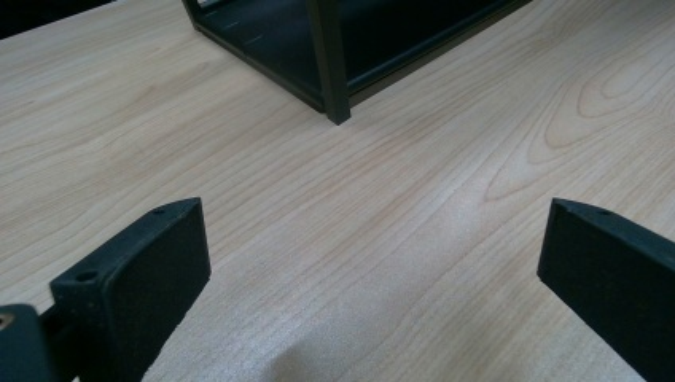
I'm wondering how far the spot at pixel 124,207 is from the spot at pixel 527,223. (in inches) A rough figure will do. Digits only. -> 10
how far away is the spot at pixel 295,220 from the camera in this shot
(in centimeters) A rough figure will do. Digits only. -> 21
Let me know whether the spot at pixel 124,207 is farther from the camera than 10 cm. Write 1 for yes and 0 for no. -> 1
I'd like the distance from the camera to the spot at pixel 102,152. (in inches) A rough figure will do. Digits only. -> 11
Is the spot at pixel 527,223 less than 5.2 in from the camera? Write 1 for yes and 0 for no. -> 0
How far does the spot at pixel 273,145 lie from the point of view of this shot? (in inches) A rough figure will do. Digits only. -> 10
